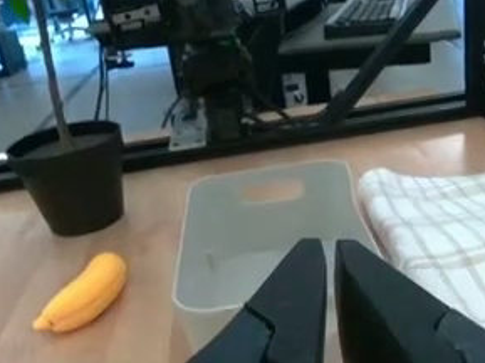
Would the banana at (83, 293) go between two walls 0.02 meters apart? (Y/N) N
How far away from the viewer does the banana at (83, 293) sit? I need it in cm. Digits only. 43.4
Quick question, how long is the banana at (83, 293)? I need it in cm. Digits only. 8.3
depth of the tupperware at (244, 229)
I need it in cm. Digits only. 48.6
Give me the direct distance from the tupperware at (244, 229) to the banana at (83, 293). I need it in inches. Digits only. 5.6
